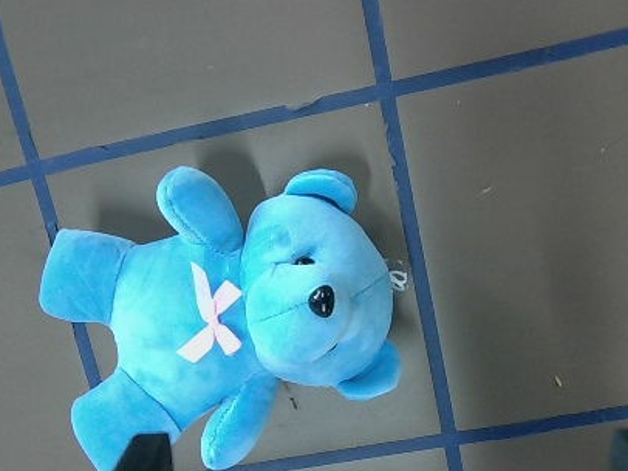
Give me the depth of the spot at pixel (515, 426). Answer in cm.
45.9cm.
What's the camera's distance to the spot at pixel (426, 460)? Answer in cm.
46.8cm.
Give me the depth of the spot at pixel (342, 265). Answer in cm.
40.2cm.
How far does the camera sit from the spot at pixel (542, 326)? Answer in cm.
45.0cm.
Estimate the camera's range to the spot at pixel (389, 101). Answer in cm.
44.8cm.
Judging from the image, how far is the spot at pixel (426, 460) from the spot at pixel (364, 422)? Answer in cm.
4.9cm.
